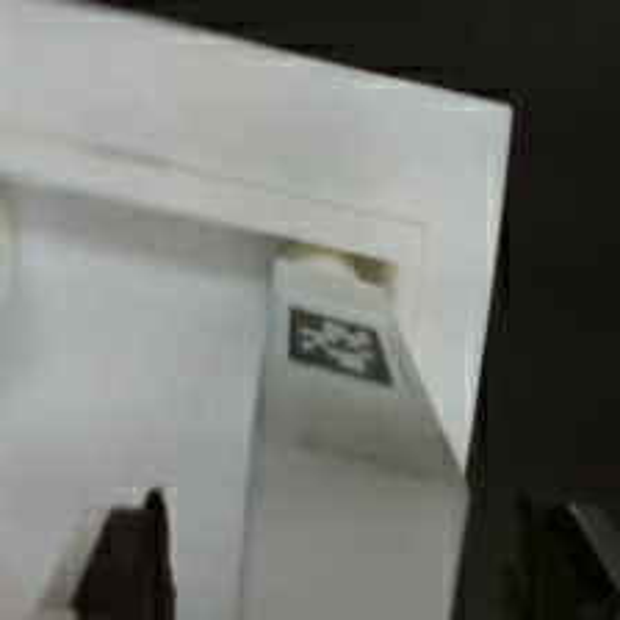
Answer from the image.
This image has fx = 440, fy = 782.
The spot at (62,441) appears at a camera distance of 15.4 cm.
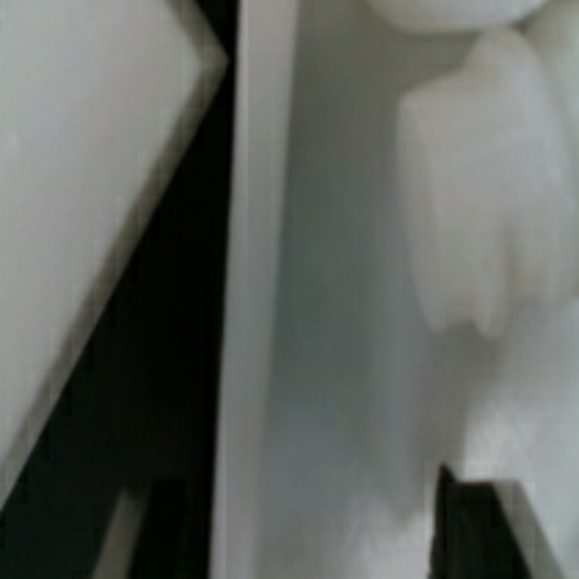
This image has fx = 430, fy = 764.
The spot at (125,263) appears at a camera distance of 8.6 cm.
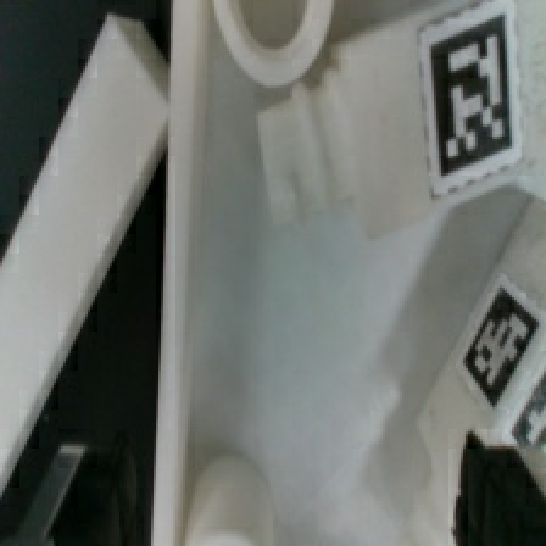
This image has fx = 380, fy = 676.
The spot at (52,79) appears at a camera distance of 12.8 cm.
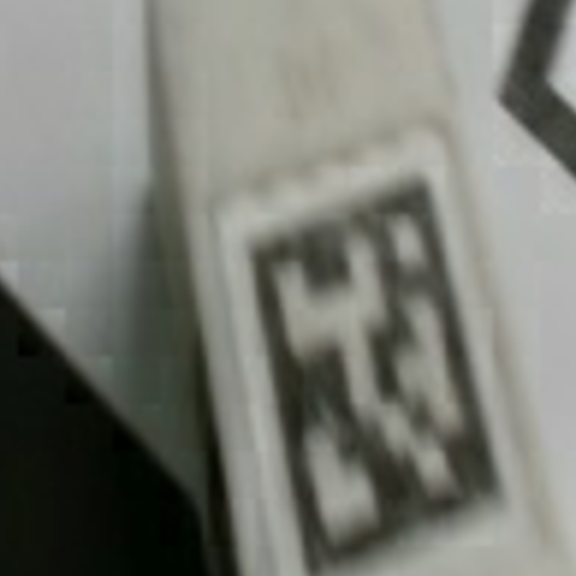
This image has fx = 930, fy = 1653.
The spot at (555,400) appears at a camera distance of 12.6 cm.
